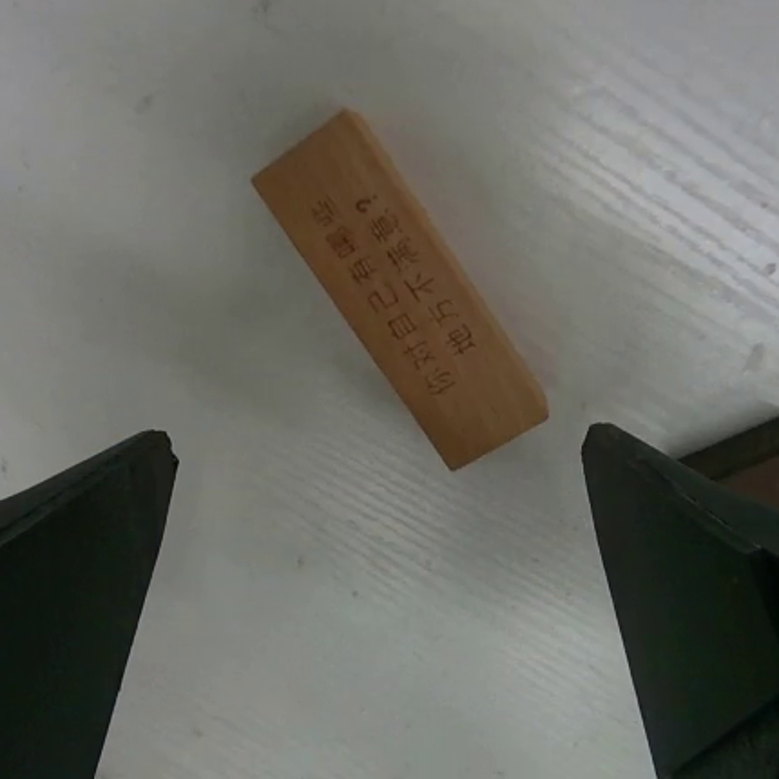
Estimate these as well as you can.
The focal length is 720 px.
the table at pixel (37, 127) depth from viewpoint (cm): 16.0
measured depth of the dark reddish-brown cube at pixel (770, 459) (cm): 14.6
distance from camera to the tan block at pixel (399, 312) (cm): 14.8
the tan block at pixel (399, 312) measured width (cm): 2.6
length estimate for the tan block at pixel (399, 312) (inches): 3.0
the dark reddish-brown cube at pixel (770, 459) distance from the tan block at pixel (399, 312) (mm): 82
